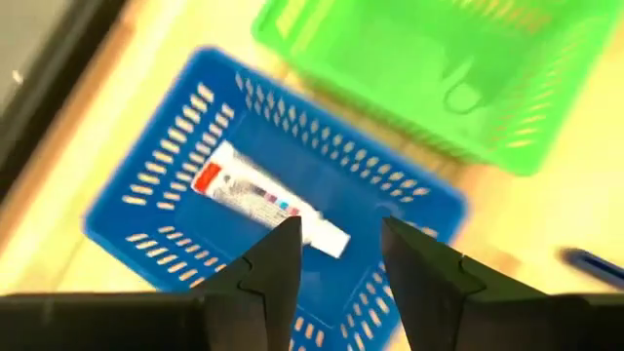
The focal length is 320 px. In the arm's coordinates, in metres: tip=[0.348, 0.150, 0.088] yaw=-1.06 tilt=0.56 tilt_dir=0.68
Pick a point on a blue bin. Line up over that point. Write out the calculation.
Blue bin: pixel (146, 185)
Going straight down, the gripper lands at: (346, 237)
Error right in the image ≈ -0.110 m
Error up in the image ≈ 0.028 m
Image right, in the arm's axes = (cos(yaw), sin(yaw)) = (cos(-1.06), sin(-1.06)) = (0.489, -0.872)
Image up, in the arm's axes = (-sin(yaw), cos(yaw)) = (0.872, 0.489)
Move = error right · image right + error up · image up = -0.110 · (0.489, -0.872) + 0.028 · (0.872, 0.489) = (-0.029, 0.110) m
Target = tip + move = (0.348, 0.150) + (-0.029, 0.110) = (0.319, 0.260) m
Distance to move = √((-0.029)² + 0.110²) = 0.114 m
Lined up already (within 0.02 m)? 0.114 ≥ 0.02, so no
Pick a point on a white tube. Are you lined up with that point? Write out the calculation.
White tube: pixel (263, 198)
Going straight down, the gripper lands at: (346, 237)
Error right in the image ≈ -0.049 m
Error up in the image ≈ 0.023 m
Image right, in the arm's axes = (cos(yaw), sin(yaw)) = (cos(-1.06), sin(-1.06)) = (0.489, -0.872)
Image up, in the arm's axes = (-sin(yaw), cos(yaw)) = (0.872, 0.489)
Move = error right · image right + error up · image up = -0.049 · (0.489, -0.872) + 0.023 · (0.872, 0.489) = (-0.004, 0.054) m
Target = tip + move = (0.348, 0.150) + (-0.004, 0.054) = (0.344, 0.204) m
Distance to move = √((-0.004)² + 0.054²) = 0.054 m
Lined up (within 0.02 m)? 0.054 ≥ 0.02, so no
